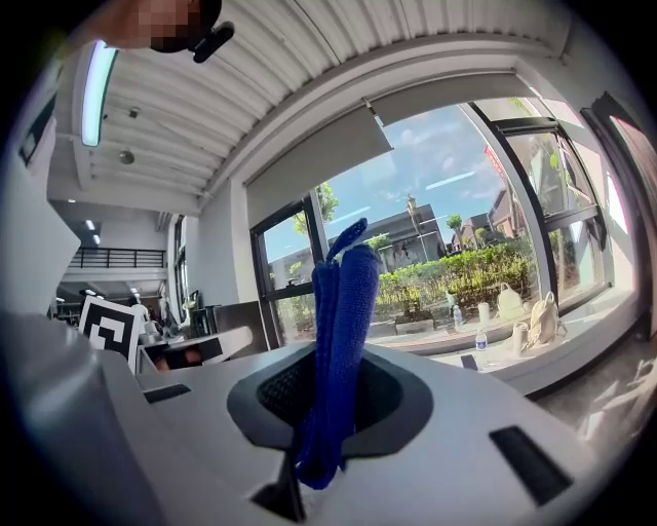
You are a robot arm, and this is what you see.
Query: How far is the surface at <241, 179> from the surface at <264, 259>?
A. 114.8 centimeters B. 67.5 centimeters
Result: A. 114.8 centimeters
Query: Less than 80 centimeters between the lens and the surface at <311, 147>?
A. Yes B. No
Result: B. No
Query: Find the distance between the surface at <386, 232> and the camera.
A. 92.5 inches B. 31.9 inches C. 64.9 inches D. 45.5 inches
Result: D. 45.5 inches
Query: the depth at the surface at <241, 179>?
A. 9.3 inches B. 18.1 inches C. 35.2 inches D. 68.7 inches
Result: D. 68.7 inches
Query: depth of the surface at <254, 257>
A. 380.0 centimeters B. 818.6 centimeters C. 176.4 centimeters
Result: C. 176.4 centimeters
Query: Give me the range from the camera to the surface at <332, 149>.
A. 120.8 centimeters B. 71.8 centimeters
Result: A. 120.8 centimeters
